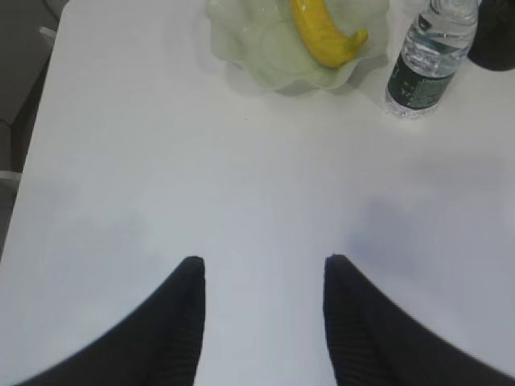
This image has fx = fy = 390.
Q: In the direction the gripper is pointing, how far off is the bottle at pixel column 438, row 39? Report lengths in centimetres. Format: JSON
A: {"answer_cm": 28.2}
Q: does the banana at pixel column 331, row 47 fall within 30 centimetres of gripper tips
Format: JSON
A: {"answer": false}
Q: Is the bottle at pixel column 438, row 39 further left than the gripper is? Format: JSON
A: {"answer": false}
